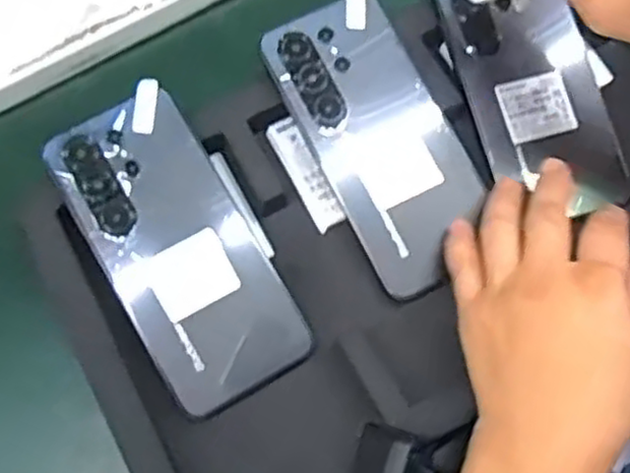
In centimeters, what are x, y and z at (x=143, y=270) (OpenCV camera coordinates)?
(-9.0, 1.8, 38.6)

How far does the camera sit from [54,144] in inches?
15.44

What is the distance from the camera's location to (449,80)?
1.395 feet

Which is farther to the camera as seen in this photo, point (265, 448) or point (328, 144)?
point (328, 144)

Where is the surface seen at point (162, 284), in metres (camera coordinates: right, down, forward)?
(-0.080, 0.025, 0.386)

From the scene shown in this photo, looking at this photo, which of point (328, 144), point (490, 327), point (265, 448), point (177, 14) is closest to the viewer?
point (490, 327)

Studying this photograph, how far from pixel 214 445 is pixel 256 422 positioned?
23mm

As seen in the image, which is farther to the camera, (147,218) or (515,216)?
(147,218)

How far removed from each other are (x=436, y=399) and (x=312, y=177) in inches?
5.69

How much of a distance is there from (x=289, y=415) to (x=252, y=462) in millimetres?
29

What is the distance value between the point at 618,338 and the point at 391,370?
115mm

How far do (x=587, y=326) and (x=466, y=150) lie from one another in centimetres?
13.9

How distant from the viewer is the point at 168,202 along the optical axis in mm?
397

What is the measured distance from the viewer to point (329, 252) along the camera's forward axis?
414 mm

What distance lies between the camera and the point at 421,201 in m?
0.404

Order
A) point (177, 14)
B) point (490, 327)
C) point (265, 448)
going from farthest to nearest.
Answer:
1. point (177, 14)
2. point (265, 448)
3. point (490, 327)

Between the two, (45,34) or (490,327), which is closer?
(490,327)

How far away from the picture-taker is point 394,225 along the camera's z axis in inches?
15.83

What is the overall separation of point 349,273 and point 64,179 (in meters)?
0.162

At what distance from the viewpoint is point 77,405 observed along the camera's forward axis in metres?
0.405

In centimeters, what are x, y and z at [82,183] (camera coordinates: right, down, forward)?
(-12.3, -2.8, 39.1)

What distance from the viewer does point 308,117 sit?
1.345ft

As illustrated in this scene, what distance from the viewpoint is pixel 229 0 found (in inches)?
18.33
